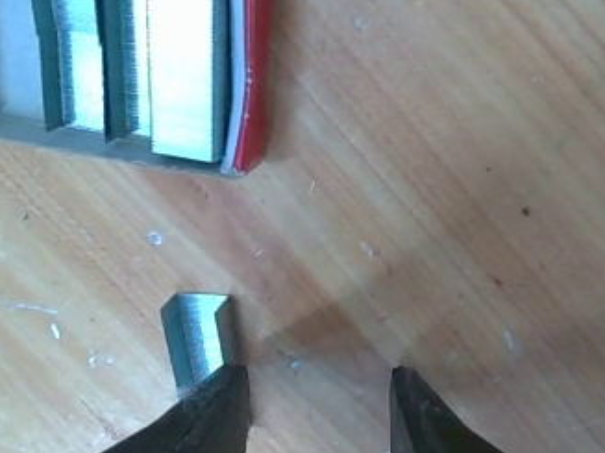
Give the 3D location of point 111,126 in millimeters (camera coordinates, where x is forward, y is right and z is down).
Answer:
(137, -35, -18)

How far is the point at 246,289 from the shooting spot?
0.493ft

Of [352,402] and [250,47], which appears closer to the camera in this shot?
[250,47]

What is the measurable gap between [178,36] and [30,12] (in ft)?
0.10

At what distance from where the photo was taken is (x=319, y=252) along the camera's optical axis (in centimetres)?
14.2

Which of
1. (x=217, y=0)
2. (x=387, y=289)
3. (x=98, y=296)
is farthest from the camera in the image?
(x=98, y=296)

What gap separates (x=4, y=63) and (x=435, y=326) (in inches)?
3.77

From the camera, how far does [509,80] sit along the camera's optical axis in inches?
4.65

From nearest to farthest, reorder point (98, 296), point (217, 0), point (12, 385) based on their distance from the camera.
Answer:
point (217, 0), point (98, 296), point (12, 385)

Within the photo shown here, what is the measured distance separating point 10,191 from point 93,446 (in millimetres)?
69

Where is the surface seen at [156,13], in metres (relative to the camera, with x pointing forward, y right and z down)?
(0.123, -0.024, -0.035)

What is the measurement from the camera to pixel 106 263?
0.520ft

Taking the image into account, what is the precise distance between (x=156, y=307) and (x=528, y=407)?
0.08 m

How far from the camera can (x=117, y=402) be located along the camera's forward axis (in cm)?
17.5

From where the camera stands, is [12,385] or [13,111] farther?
[12,385]

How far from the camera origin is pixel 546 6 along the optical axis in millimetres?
113

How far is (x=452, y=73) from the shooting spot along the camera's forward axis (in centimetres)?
12.1

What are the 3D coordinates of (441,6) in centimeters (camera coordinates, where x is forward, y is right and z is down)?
(11.7, 2.2, -3.5)

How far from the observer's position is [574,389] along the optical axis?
136 mm

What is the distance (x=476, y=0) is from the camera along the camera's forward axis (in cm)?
11.5

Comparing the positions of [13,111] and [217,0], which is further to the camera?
[13,111]

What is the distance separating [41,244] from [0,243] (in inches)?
0.42

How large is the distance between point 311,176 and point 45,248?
0.07 metres
